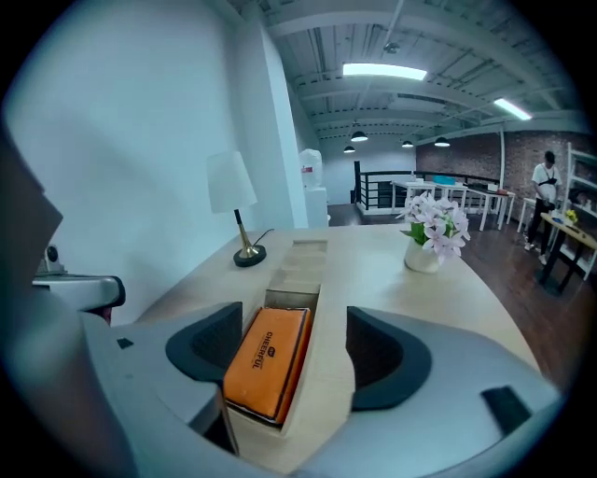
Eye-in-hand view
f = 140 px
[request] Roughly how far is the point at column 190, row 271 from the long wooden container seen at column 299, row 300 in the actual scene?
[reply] roughly 0.507m
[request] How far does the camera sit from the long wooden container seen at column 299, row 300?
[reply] roughly 0.252m
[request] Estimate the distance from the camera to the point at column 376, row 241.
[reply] roughly 0.500m
